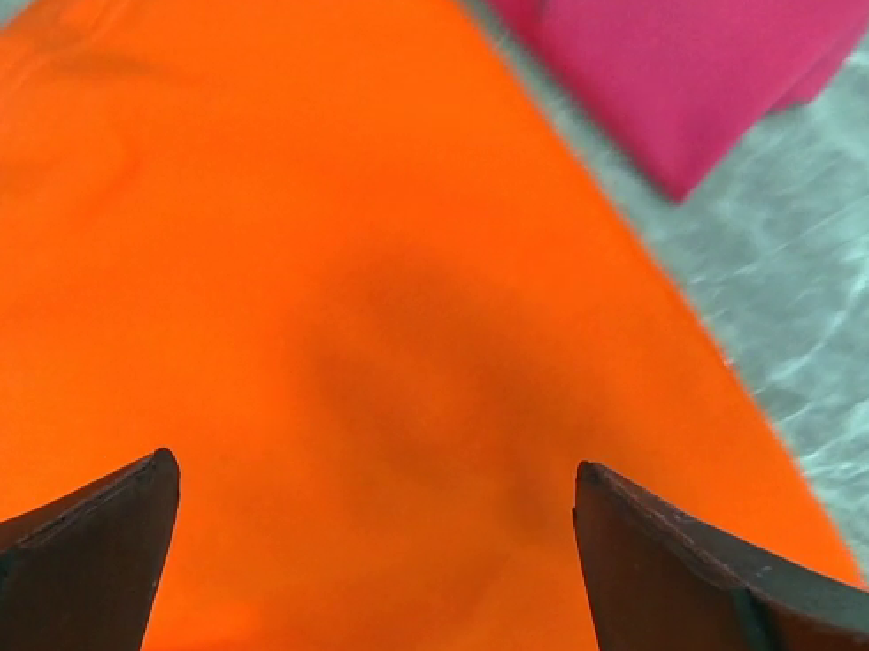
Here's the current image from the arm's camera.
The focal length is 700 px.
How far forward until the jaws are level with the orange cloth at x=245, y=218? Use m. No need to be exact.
About 0.13 m, forward only.
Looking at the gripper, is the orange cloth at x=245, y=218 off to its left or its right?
Confirmed: left.
